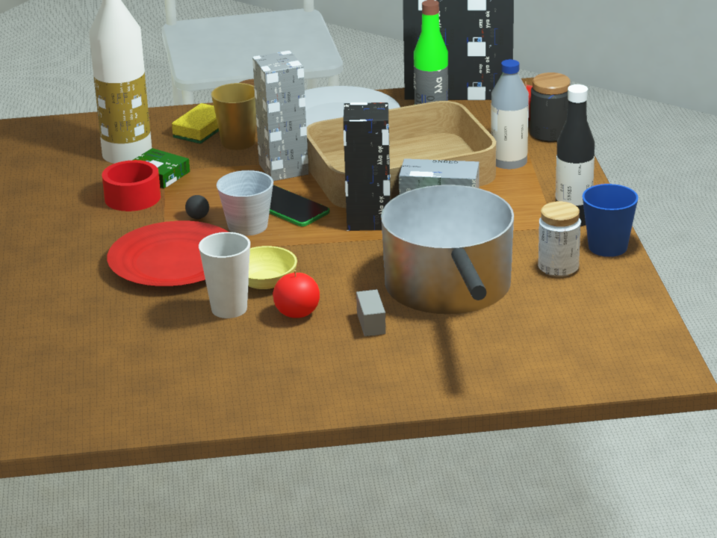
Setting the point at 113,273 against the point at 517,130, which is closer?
the point at 113,273

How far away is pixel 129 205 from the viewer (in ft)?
9.96

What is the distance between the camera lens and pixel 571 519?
3797 millimetres

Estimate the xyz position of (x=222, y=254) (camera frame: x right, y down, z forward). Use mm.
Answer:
(-205, -22, 2749)

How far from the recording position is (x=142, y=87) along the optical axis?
10.329 ft

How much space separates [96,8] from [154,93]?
76.6 centimetres

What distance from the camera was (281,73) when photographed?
9.940 feet

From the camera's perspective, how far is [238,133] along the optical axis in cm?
320.9

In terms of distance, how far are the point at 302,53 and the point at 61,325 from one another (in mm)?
2173

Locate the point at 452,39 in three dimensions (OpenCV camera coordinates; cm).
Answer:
(17.1, -41.6, 332.4)

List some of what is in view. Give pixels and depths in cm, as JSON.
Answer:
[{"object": "plate", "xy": [161, 253], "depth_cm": 290.6}]

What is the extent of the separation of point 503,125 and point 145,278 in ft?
2.25

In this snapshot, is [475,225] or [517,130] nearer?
[475,225]

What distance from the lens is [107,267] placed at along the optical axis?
288.0cm

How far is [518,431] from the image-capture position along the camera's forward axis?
13.372 feet

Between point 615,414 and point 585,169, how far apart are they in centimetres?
51.9

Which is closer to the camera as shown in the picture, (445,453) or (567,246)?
(567,246)

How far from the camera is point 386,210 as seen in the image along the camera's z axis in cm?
278.7
